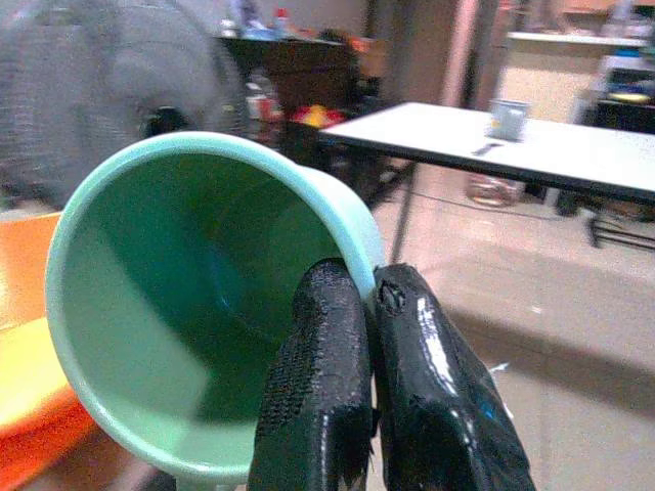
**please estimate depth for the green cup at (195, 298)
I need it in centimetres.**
From the viewpoint of this photo, the green cup at (195, 298) is 14.7 cm away.

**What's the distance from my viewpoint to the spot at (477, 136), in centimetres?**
The z-distance from the camera to the spot at (477, 136) is 93.6 cm.

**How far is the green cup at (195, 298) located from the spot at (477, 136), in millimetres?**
In the real scene, the green cup at (195, 298) and the spot at (477, 136) are separated by 914 mm, point to point.

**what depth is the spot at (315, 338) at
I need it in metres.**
The spot at (315, 338) has a depth from the camera of 0.065 m.

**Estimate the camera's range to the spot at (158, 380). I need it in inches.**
Relative to the camera, the spot at (158, 380) sits at a depth of 4.5 in.

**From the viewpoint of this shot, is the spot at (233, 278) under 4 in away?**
nope

